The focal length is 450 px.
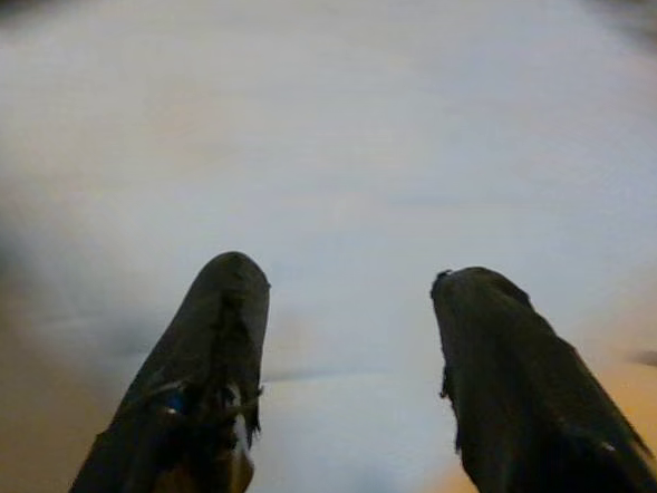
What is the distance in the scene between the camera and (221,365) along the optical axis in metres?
0.065

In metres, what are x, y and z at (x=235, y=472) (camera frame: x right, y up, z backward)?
(-0.014, -0.034, -0.067)

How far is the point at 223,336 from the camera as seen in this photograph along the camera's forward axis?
69 mm

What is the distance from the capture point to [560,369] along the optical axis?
0.065 m

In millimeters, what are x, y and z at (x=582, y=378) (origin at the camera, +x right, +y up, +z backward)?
(36, -19, -64)

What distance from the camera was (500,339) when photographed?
0.071 meters

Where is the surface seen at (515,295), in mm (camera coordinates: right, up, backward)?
(35, -9, -84)

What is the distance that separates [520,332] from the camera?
0.233 feet

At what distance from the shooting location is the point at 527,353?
67 mm

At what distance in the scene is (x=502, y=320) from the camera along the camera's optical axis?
74mm

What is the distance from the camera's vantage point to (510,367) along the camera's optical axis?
0.067 m

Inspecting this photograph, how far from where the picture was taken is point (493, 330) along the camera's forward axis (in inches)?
2.90

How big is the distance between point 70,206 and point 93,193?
2.1 cm

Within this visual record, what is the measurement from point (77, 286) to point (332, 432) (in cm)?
21.4
